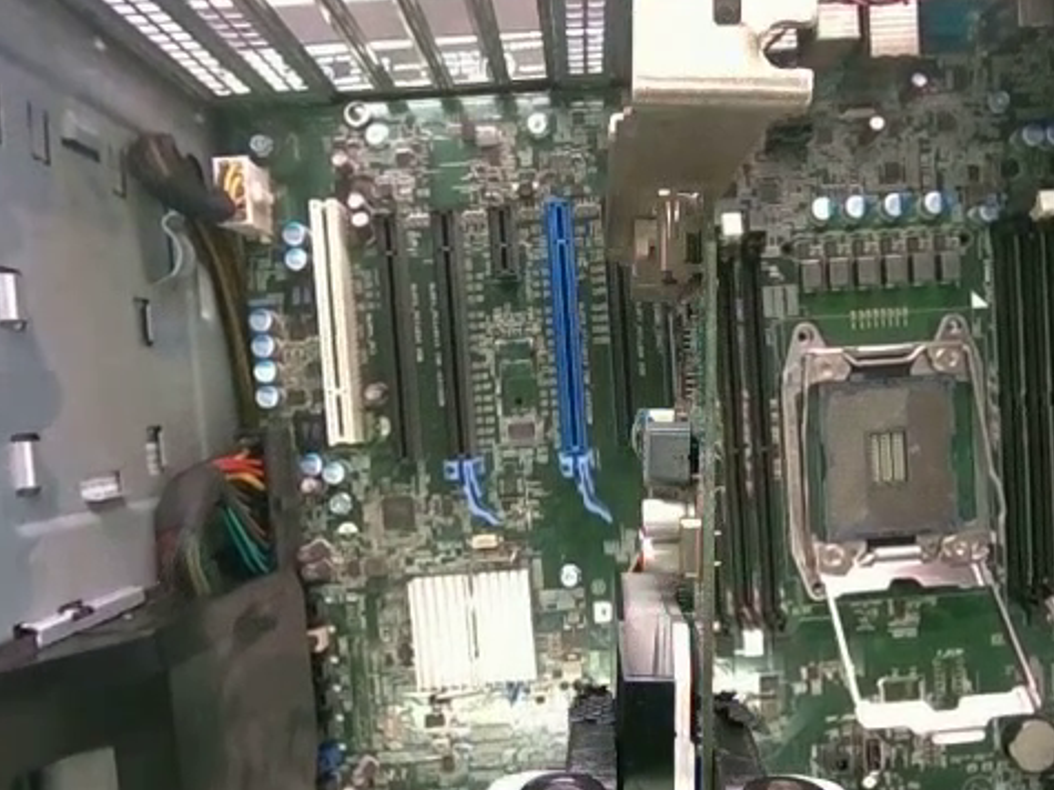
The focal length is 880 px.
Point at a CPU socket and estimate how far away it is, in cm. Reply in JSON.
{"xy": [888, 453], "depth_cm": 32.5}
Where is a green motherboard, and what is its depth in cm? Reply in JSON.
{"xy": [888, 236], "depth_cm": 32.2}
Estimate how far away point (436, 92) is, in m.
0.31
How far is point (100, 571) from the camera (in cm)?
22.7
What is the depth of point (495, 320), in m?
0.32
